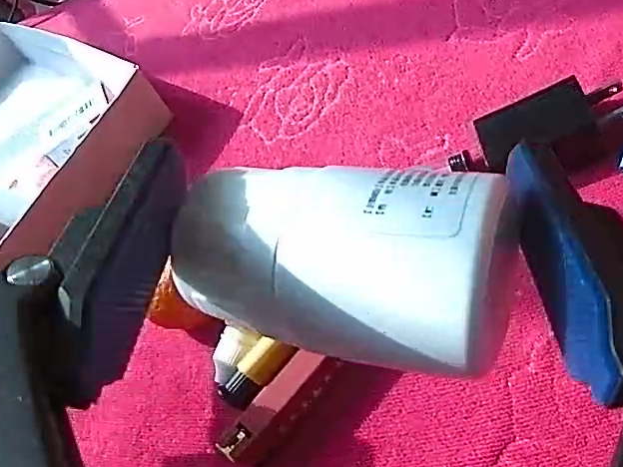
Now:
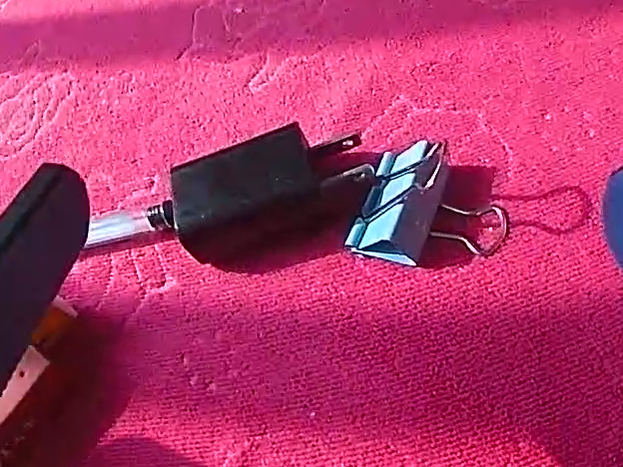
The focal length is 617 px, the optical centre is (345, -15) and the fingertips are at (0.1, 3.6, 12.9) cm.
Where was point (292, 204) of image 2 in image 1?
[575, 140]
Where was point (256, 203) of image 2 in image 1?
[549, 140]
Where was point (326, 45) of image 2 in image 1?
[576, 19]
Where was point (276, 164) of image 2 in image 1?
[560, 109]
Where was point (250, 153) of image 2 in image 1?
[538, 102]
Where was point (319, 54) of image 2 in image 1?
[572, 27]
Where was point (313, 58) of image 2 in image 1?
[567, 30]
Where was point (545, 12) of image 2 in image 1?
out of view
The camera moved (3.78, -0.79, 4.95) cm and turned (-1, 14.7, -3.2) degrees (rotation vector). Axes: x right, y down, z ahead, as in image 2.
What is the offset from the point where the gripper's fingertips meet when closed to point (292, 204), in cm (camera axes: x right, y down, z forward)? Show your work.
Match in image 1: (575, 140)
Lens distortion: too large to triangulate
Depth by eye ~ 15.3 cm
Right of the camera ~ -1.4 cm
Down from the camera ~ 5.7 cm
From the fingertips = (right, down, depth) - fingertips = (-1.4, 5.7, 15.3) - (0.1, 3.6, 12.9) = (-1.5, 2.1, 2.4) cm
If I closed now, would that point be between the fingertips? no
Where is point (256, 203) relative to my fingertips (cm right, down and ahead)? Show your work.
Match in image 1: (549, 140)
Lens distortion: too large to triangulate
Depth by eye ~ 15.3 cm
Right of the camera ~ -2.3 cm
Down from the camera ~ 5.7 cm
From the fingertips = (right, down, depth) - fingertips = (-2.3, 5.7, 15.3) - (0.1, 3.6, 12.9) = (-2.4, 2.1, 2.4) cm
If I closed now, would that point be between the fingertips? no
